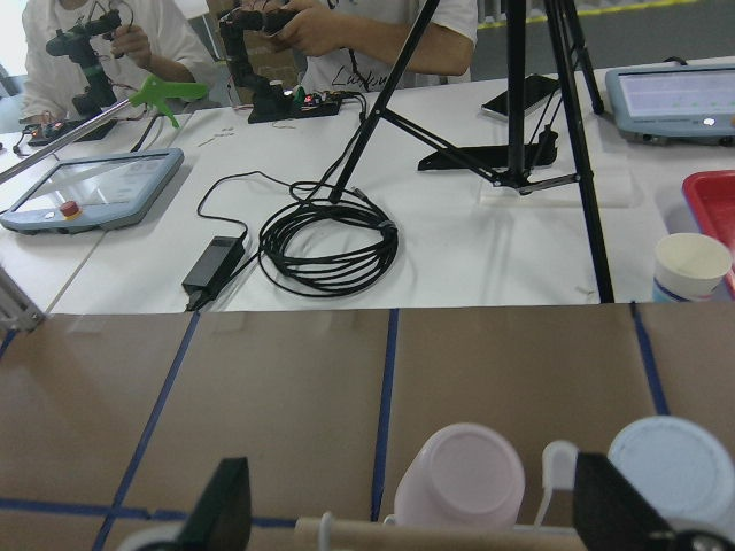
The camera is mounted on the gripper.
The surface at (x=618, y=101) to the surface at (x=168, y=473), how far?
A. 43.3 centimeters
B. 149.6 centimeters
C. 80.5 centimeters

C.

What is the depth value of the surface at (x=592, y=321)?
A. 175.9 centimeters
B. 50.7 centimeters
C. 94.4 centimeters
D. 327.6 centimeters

B.

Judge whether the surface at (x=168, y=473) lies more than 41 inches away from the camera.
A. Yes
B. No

B.

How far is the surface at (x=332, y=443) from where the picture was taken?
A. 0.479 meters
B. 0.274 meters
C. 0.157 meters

A.

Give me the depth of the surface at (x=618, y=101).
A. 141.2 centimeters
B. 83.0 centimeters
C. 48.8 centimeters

B.

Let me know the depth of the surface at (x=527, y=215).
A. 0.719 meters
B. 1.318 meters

A.

